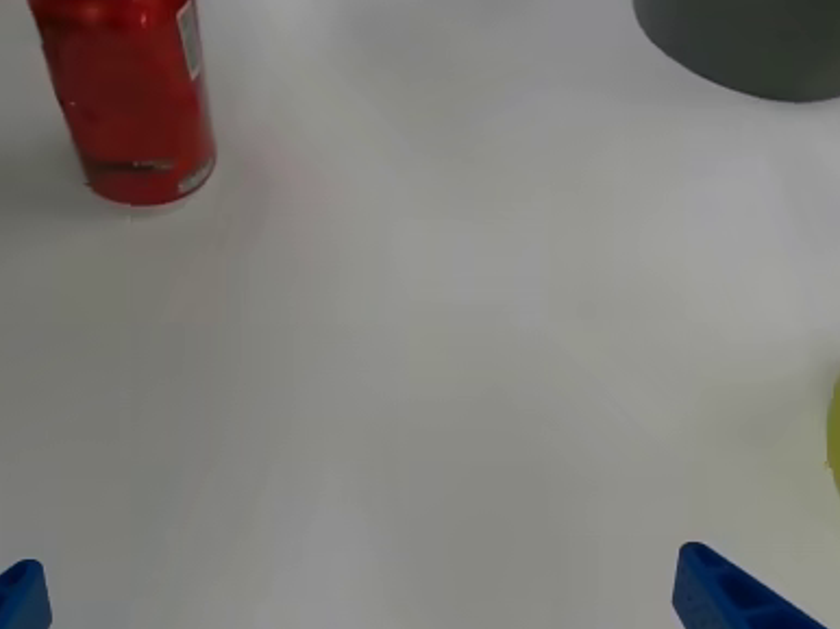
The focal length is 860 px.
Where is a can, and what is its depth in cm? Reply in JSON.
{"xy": [118, 29], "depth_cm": 32.3}
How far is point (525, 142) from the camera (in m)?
0.460
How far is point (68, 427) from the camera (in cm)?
33.5
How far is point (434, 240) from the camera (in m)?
0.414
